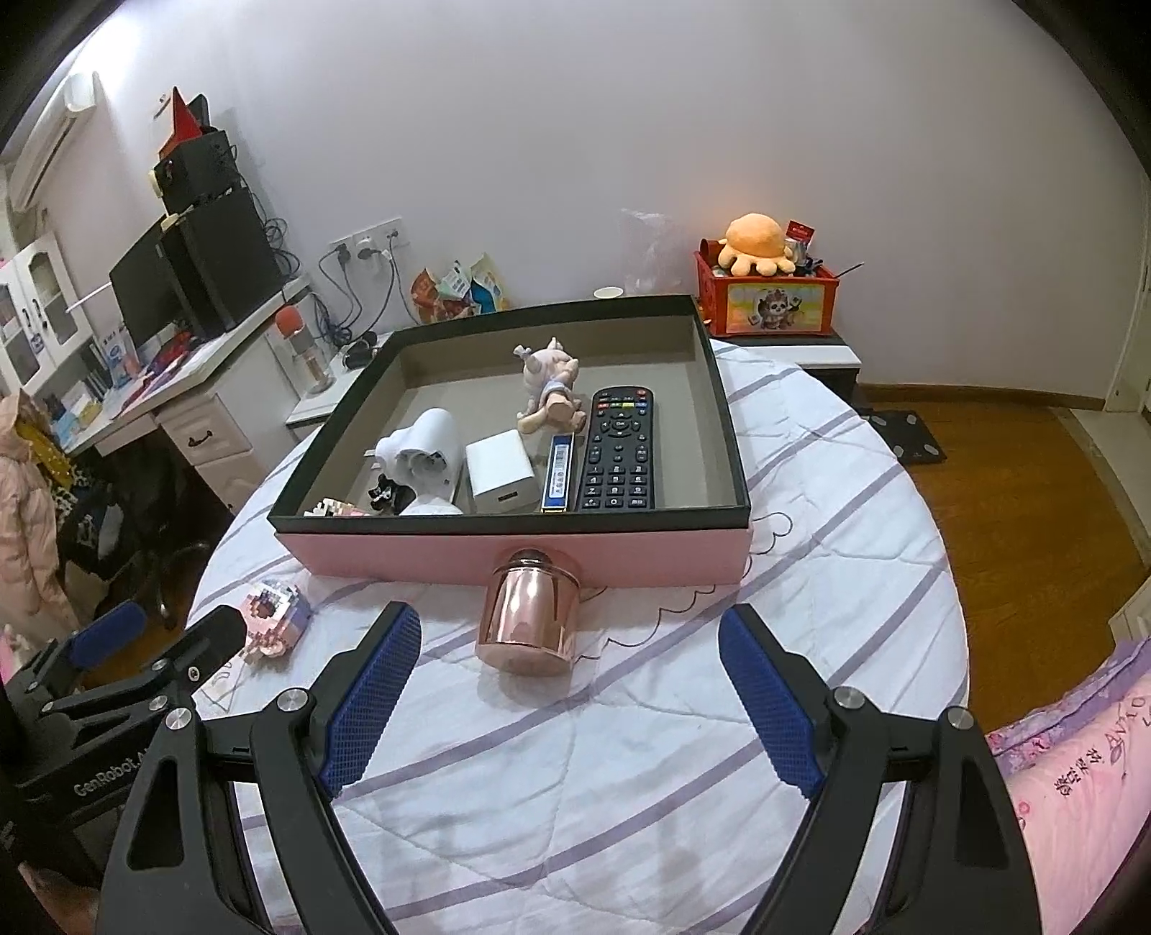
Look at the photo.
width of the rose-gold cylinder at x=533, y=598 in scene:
4 centimetres
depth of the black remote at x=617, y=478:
26 centimetres
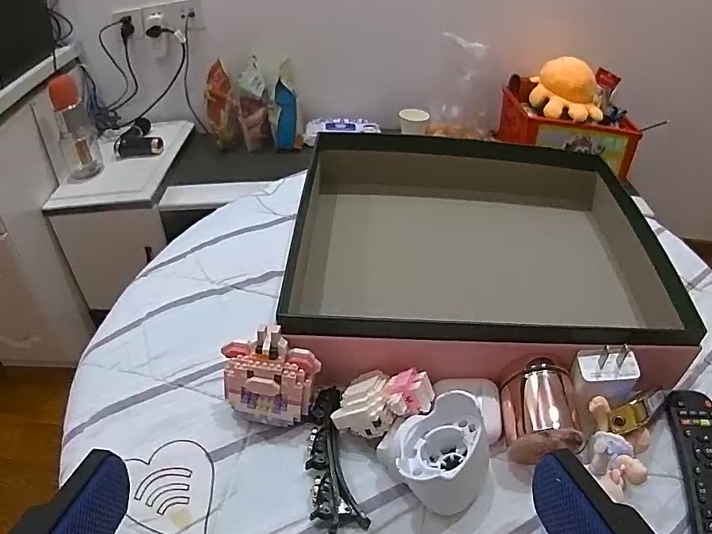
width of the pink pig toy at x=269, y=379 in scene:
5 centimetres
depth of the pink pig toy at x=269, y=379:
27 centimetres
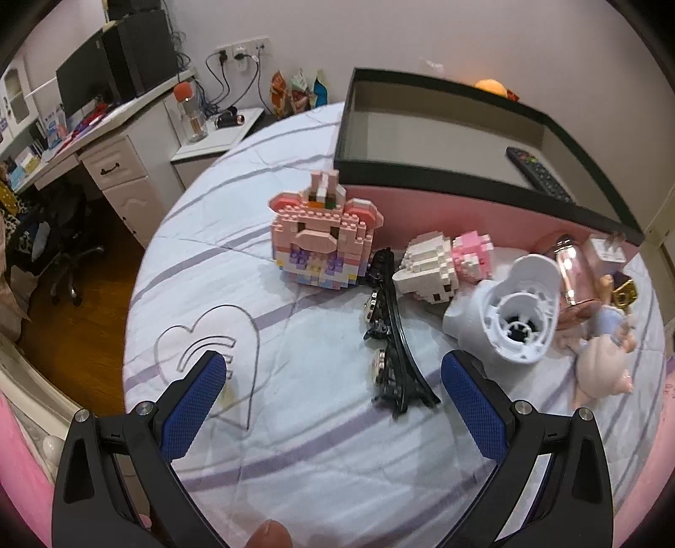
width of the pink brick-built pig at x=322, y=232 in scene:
6 centimetres
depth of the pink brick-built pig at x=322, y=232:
12 centimetres
